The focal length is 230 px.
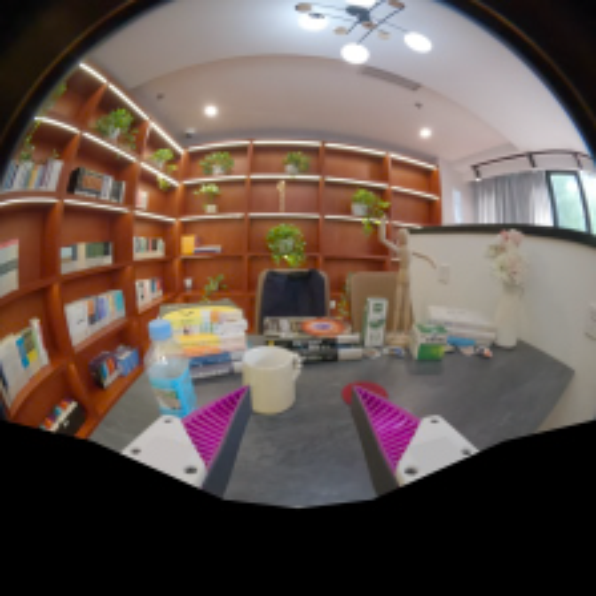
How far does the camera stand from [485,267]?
760 mm

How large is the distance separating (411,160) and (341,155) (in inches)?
34.44

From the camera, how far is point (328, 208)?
2460mm

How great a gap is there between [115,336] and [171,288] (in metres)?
1.020

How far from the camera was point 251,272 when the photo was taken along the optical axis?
255.3cm

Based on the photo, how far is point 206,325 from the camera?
48.8 cm

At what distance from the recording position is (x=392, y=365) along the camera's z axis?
0.500m

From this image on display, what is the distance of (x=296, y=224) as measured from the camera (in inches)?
97.58

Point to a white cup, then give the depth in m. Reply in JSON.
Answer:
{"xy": [272, 379], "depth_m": 0.330}

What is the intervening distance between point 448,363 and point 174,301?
105.72 inches

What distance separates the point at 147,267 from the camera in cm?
202.2

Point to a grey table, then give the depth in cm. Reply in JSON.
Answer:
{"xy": [480, 400], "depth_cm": 30.6}

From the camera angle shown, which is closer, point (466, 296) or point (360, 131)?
point (466, 296)

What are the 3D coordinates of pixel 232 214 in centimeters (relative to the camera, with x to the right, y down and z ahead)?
(-69.9, -86.5, 226.4)

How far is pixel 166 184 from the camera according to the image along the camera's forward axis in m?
1.847

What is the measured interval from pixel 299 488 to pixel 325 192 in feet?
8.631

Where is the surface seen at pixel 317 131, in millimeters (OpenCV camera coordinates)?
(206, -1844, 2110)

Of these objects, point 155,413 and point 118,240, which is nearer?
point 155,413

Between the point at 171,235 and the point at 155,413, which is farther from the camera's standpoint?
the point at 171,235

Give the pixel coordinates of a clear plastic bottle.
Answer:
(174, 373)
